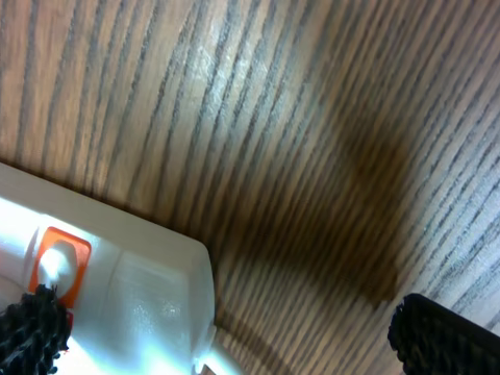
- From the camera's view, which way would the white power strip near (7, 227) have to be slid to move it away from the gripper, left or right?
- Left.
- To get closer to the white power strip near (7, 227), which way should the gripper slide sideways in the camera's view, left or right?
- Left.
